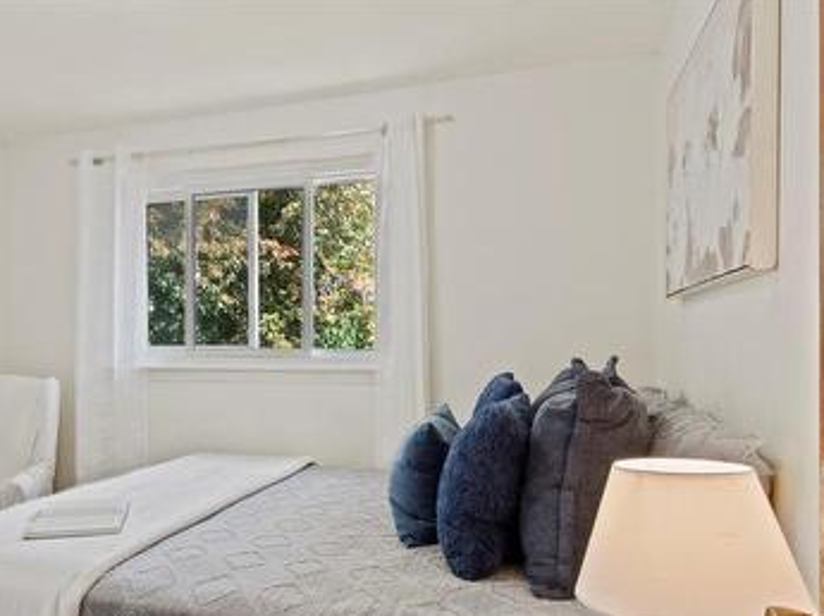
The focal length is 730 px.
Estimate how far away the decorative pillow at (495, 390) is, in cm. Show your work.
Edge pixels: (472, 411), (524, 390)
Physical size: about 17.1 cm
Apparent size = sqrt((524 - 472)^2 + (411 - 390)^2) = 56 px
Distance from the camera = focal length * physical size / apparent size = 730 * 17.1 / 56 = 222.9 cm
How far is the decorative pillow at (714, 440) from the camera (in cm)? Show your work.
Edge pixels: (636, 390), (771, 494)
Physical size: about 36.1 cm
Apparent size = sqrt((771 - 636)^2 + (494 - 390)^2) = 170 px
Distance from the camera = focal length * physical size / apparent size = 730 * 36.1 / 170 = 155.0 cm
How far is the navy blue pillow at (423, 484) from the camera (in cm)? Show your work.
Edge pixels: (441, 405), (412, 547)
Physical size: about 39.5 cm
Apparent size = sqrt((441 - 412)^2 + (547 - 405)^2) = 145 px
Distance from the camera = focal length * physical size / apparent size = 730 * 39.5 / 145 = 198.9 cm
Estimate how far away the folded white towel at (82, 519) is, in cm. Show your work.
Edge pixels: (27, 522), (126, 516)
Physical size: about 28.1 cm
Apparent size = sqrt((126 - 27)^2 + (522 - 516)^2) = 99 px
Distance from the camera = focal length * physical size / apparent size = 730 * 28.1 / 99 = 207.2 cm
